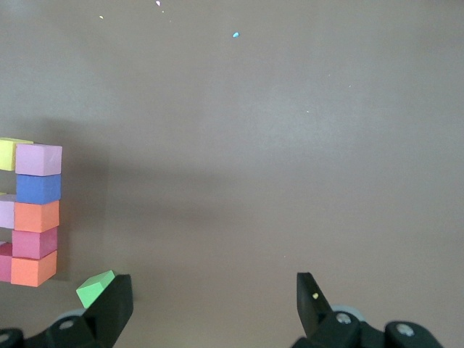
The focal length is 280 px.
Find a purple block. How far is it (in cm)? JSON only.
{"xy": [38, 159], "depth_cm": 57.3}
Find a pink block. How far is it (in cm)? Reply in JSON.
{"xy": [36, 246], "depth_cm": 59.5}
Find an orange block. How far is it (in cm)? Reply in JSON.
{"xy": [30, 272], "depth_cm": 59.7}
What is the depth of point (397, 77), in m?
0.583
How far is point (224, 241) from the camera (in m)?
0.641
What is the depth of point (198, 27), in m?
0.587
